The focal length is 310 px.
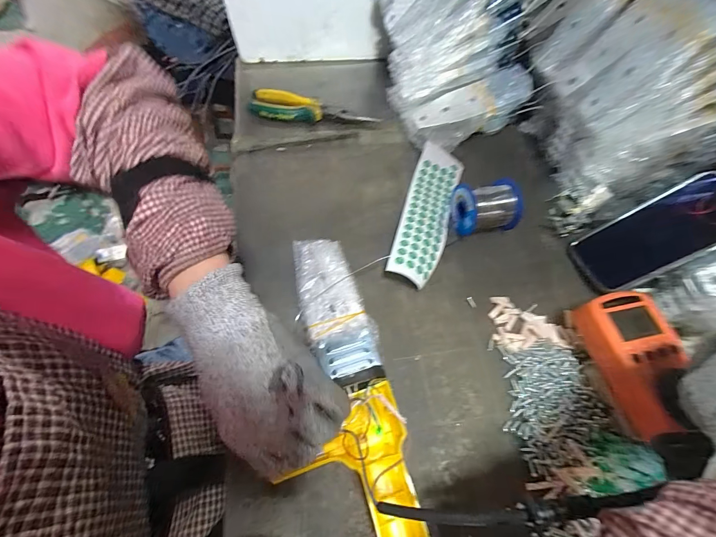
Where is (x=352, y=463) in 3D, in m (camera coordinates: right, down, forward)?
(-0.004, 0.165, 0.266)

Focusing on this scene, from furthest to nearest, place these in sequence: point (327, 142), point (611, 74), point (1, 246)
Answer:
point (327, 142) > point (611, 74) > point (1, 246)

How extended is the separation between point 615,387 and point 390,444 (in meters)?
0.212

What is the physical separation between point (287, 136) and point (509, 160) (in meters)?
0.340

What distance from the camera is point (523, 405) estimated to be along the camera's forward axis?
31.3cm

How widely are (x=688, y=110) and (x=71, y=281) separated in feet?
2.076

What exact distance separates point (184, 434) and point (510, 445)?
0.367 metres

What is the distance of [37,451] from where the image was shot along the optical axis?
170 mm

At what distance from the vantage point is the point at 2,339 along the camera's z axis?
0.199 meters

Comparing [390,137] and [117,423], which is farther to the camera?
[390,137]

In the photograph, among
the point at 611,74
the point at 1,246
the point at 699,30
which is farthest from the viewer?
the point at 611,74

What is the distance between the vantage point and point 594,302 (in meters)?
0.303

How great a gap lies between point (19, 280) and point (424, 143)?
0.449 metres

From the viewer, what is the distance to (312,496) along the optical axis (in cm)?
27.8

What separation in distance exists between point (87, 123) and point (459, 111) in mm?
421

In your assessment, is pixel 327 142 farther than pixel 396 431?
Yes

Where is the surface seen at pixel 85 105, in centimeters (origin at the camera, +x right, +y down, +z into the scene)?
(-20.7, -12.4, 23.8)

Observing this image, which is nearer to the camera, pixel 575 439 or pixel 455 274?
pixel 575 439

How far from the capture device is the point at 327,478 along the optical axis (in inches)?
11.21

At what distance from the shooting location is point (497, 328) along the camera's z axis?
0.350m

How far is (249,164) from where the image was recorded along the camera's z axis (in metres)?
0.438

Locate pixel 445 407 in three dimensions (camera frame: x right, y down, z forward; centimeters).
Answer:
(8.9, 14.0, 31.6)

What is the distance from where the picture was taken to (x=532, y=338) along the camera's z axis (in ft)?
1.126
